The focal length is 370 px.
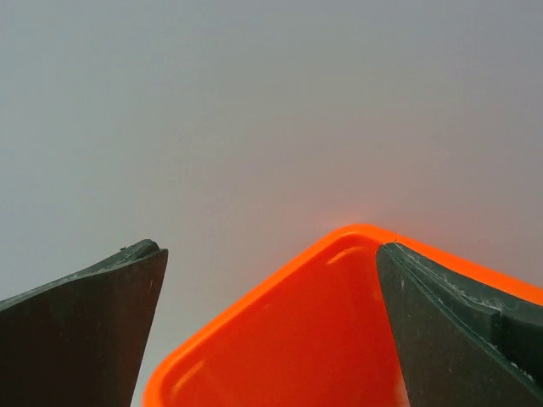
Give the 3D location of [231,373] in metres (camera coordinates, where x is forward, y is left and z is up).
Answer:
(0.390, 0.042, -0.180)

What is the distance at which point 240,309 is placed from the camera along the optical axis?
38.9 cm

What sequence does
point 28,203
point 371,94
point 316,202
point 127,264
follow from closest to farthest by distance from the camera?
1. point 127,264
2. point 371,94
3. point 316,202
4. point 28,203

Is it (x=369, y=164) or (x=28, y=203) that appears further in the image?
(x=28, y=203)

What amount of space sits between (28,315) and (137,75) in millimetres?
379

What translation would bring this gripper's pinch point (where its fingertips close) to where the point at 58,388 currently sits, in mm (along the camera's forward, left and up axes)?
(-68, 47, -23)

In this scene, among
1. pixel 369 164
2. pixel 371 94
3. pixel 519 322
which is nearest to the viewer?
pixel 519 322

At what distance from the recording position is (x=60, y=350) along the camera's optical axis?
81 mm

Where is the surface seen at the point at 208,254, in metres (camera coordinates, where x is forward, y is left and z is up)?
(0.496, 0.084, -0.069)

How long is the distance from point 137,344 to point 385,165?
1.117 feet

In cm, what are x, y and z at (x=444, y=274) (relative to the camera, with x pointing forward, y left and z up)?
(10.4, -4.9, -2.0)

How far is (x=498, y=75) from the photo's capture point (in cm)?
34.9

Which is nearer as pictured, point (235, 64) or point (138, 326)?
point (138, 326)

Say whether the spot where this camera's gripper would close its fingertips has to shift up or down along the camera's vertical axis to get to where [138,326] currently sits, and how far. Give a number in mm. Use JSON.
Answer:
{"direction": "down", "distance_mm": 24}

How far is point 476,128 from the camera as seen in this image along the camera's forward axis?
371 millimetres

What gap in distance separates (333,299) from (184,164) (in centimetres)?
24.0

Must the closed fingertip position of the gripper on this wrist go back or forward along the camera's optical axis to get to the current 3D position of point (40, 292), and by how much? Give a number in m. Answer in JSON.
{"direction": "back", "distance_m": 0.061}

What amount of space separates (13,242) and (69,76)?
265mm

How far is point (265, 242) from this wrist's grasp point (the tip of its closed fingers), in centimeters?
32.6

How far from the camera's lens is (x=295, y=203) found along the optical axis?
442 millimetres

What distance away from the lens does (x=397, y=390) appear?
52.0 cm

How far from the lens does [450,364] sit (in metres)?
0.09

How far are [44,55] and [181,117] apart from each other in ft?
0.54

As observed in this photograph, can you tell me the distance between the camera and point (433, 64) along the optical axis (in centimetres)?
35.7

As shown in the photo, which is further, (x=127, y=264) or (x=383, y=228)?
(x=383, y=228)

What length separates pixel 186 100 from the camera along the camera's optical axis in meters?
0.41

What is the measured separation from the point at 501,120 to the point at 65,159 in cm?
49.4
